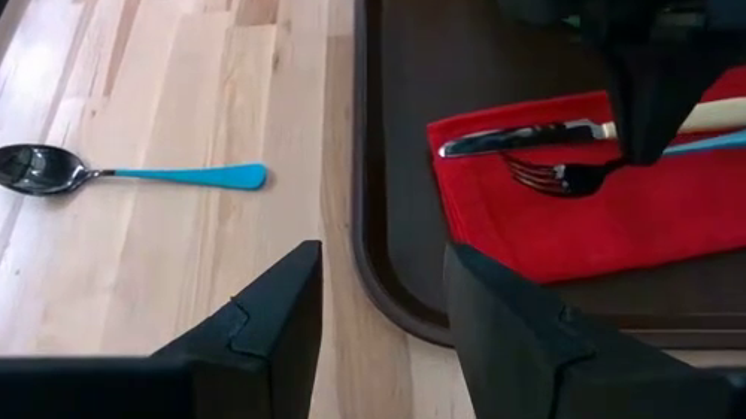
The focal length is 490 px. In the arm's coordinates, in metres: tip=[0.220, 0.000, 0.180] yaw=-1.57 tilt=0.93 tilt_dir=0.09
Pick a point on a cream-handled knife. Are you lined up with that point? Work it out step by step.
Cream-handled knife: pixel (567, 136)
Going straight down, the gripper lands at: (407, 401)
Error right in the picture: about 0.113 m
Error up in the picture: about 0.153 m
Picture right, in the arm's axes = (cos(yaw), sin(yaw)) = (cos(-1.57), sin(-1.57)) = (0.001, -1.000)
Picture up, in the arm's axes = (-sin(yaw), cos(yaw)) = (1.000, 0.001)
Move = error right * picture right + error up * picture up = 0.113 * (0.001, -1.000) + 0.153 * (1.000, 0.001) = (0.153, -0.113) m
Target = tip + move = (0.220, 0.000) + (0.153, -0.113) = (0.373, -0.113) m
Length of the move = sqrt(0.153^2 + (-0.113)^2) = 0.190 m
Lined up (within 0.02 m)? 0.190 >= 0.02, so no
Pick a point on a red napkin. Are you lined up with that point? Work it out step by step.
Red napkin: pixel (567, 233)
Going straight down, the gripper lands at: (407, 401)
Error right in the picture: about 0.099 m
Error up in the picture: about 0.087 m
Picture right, in the arm's axes = (cos(yaw), sin(yaw)) = (cos(-1.57), sin(-1.57)) = (0.001, -1.000)
Picture up, in the arm's axes = (-sin(yaw), cos(yaw)) = (1.000, 0.001)
Move = error right * picture right + error up * picture up = 0.099 * (0.001, -1.000) + 0.087 * (1.000, 0.001) = (0.087, -0.099) m
Target = tip + move = (0.220, 0.000) + (0.087, -0.099) = (0.307, -0.099) m
Length of the move = sqrt(0.087^2 + (-0.099)^2) = 0.132 m
Lined up (within 0.02 m)? 0.132 >= 0.02, so no
